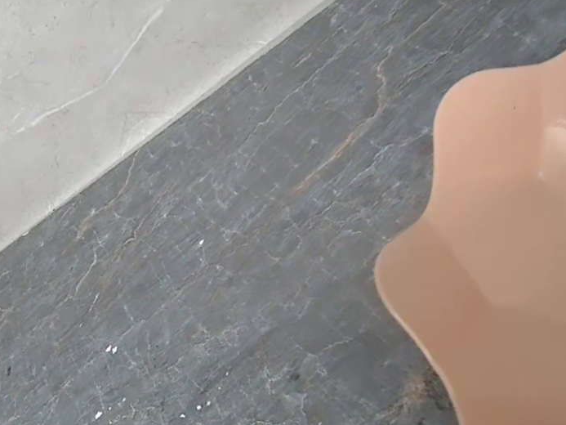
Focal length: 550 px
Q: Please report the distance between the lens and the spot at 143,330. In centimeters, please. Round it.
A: Looks like 42 cm.
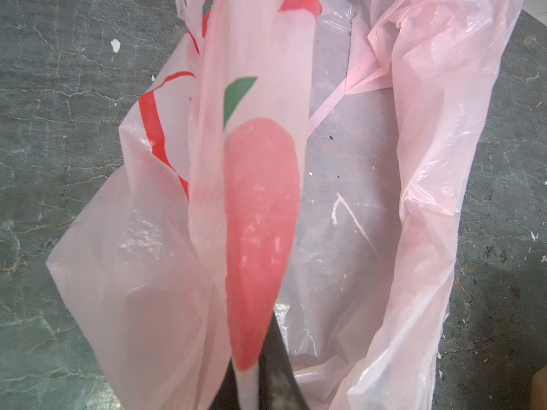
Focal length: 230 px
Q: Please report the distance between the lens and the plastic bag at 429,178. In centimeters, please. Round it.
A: Looks like 17 cm.
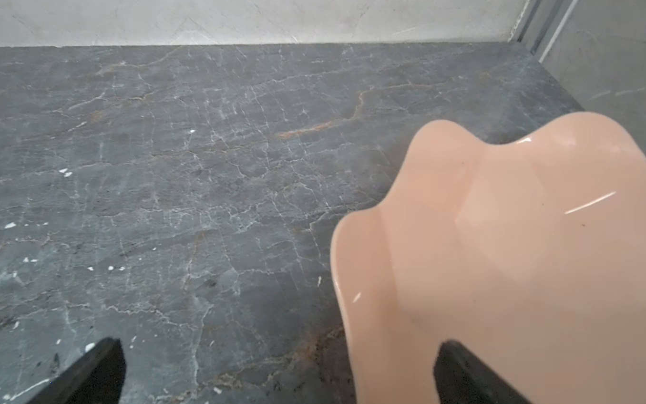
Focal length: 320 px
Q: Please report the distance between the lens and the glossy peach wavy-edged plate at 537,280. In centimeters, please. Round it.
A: Looks like 21 cm.
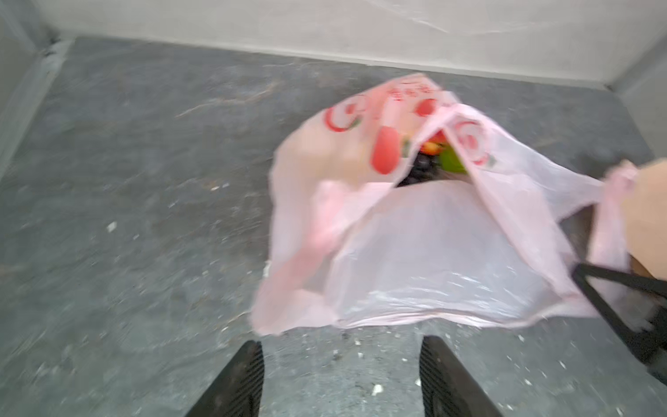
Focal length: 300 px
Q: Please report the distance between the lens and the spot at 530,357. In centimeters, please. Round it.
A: Looks like 39 cm.
